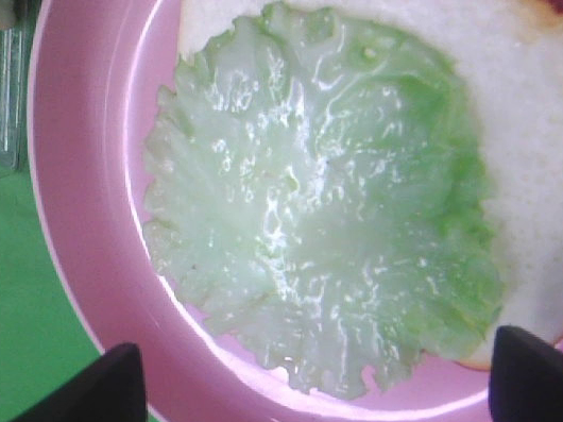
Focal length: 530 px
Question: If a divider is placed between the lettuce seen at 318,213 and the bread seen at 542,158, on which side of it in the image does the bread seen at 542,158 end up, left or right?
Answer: Right

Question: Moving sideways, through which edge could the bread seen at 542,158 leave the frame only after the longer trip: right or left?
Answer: Left

